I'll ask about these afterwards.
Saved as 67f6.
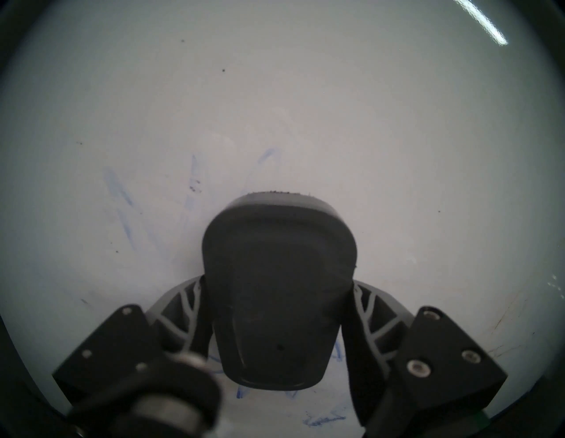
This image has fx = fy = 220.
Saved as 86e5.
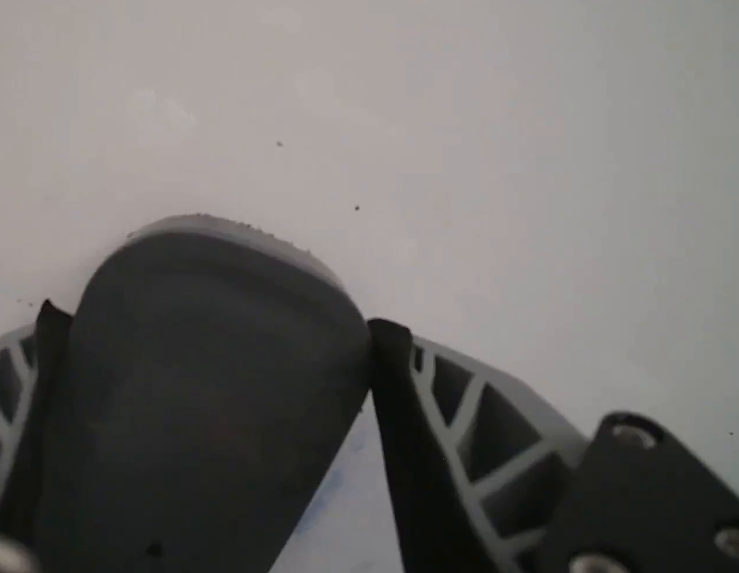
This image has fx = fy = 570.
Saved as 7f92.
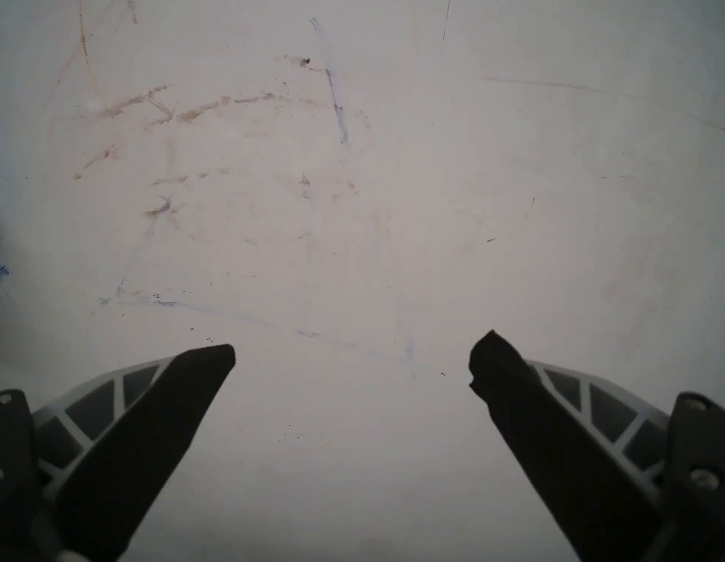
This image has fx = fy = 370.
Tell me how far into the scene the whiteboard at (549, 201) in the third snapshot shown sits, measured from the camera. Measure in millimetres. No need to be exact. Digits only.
223

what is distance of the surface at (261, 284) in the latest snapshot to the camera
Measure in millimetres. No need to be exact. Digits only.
234

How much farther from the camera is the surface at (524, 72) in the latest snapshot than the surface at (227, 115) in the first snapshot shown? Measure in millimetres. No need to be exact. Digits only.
106

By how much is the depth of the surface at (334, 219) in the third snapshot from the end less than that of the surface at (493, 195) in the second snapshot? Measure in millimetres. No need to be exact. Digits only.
47

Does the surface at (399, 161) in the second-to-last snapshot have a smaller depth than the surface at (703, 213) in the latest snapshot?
Yes.

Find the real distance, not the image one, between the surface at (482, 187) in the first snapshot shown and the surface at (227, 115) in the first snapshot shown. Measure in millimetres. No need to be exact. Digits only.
136

